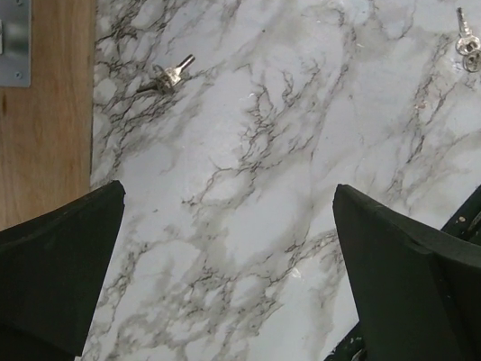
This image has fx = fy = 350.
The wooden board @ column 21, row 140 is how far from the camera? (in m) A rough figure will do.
0.38
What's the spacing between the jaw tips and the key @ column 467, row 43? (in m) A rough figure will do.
0.31
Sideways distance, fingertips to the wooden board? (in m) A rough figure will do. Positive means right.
-0.24
